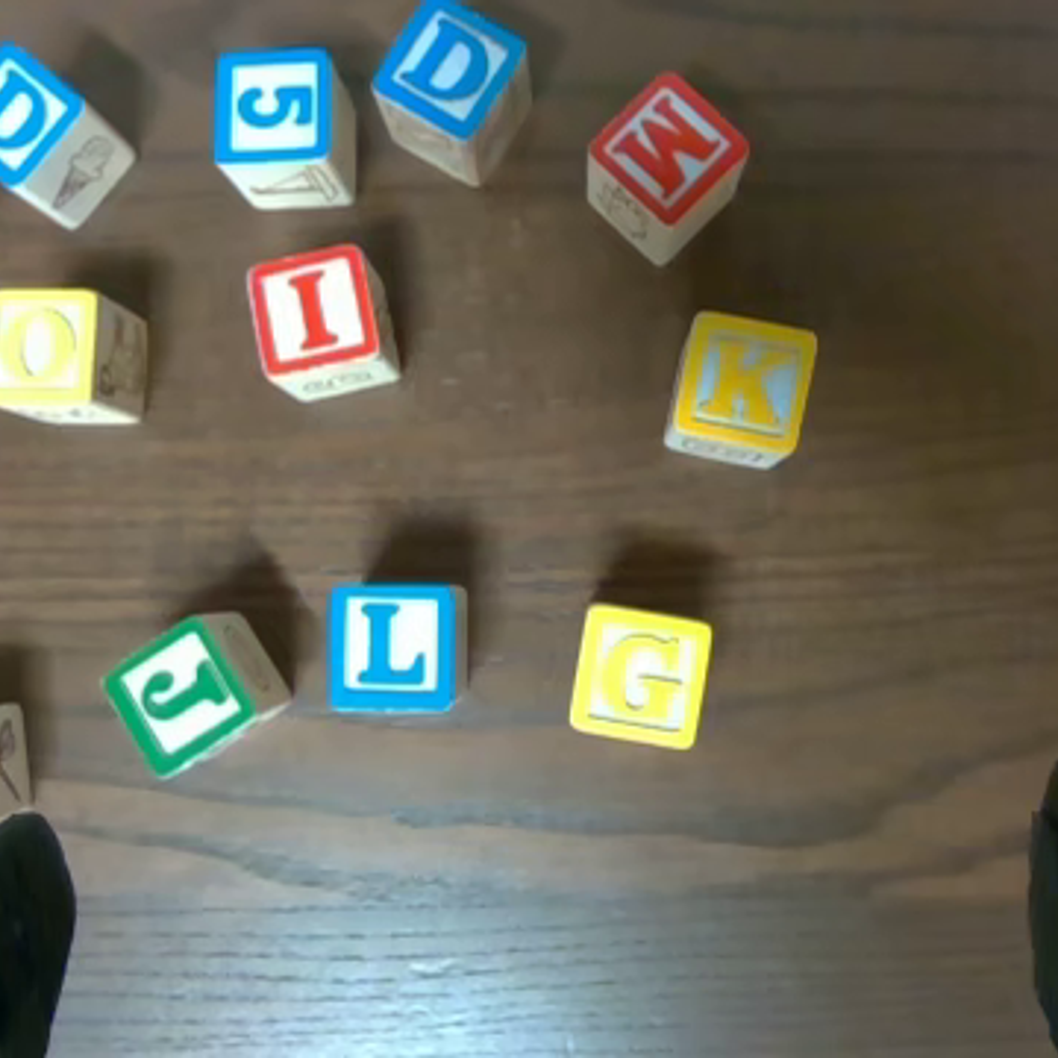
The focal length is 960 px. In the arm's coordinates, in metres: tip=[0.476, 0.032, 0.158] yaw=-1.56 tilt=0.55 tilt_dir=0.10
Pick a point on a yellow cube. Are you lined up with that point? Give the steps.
Yellow cube: at (639, 686)
Spot straight below the gripper: (560, 727)
Gap right in the image ≈ 0.020 m
Gap up in the image ≈ 0.013 m
Image right, in the arm's axes = (cos(yaw), sin(yaw)) = (cos(-1.56), sin(-1.56)) = (0.011, -1.000)
Image up, in the arm's axes = (-sin(yaw), cos(yaw)) = (1.000, 0.011)
Move = gap right × image right + gap up × image up = 0.020 × (0.011, -1.000) + 0.013 × (1.000, 0.011) = (0.013, -0.020) m
Target = tip + move = (0.476, 0.032) + (0.013, -0.020) = (0.489, 0.012) m
Distance to move = √(0.013² + (-0.020)²) = 0.024 m
Lined up (within 0.02 m)? 0.024 ≥ 0.02, so no
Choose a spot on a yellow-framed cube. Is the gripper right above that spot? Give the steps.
Yellow-framed cube: at (66, 342)
Spot straight below the gripper: (560, 727)
Gap right in the image ≈ -0.124 m
Gap up in the image ≈ 0.098 m
Image right, in the arm's axes = (cos(yaw), sin(yaw)) = (cos(-1.56), sin(-1.56)) = (0.011, -1.000)
Image up, in the arm's axes = (-sin(yaw), cos(yaw)) = (1.000, 0.011)
Move = gap right × image right + gap up × image up = -0.124 × (0.011, -1.000) + 0.098 × (1.000, 0.011) = (0.097, 0.125) m
Target = tip + move = (0.476, 0.032) + (0.097, 0.125) = (0.573, 0.157) m
Distance to move = √(0.097² + 0.125²) = 0.158 m
Lined up (within 0.02 m)? 0.158 ≥ 0.02, so no
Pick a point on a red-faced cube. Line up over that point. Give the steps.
Red-faced cube: at (318, 304)
Spot straight below the gripper: (560, 727)
Gap right in the image ≈ -0.059 m
Gap up in the image ≈ 0.107 m
Image right, in the arm's axes = (cos(yaw), sin(yaw)) = (cos(-1.56), sin(-1.56)) = (0.011, -1.000)
Image up, in the arm's axes = (-sin(yaw), cos(yaw)) = (1.000, 0.011)
Move = gap right × image right + gap up × image up = -0.059 × (0.011, -1.000) + 0.107 × (1.000, 0.011) = (0.106, 0.060) m
Target = tip + move = (0.476, 0.032) + (0.106, 0.060) = (0.582, 0.092) m
Distance to move = √(0.106² + 0.060²) = 0.122 m
Lined up before the move (within 0.02 m)? 0.122 ≥ 0.02, so no
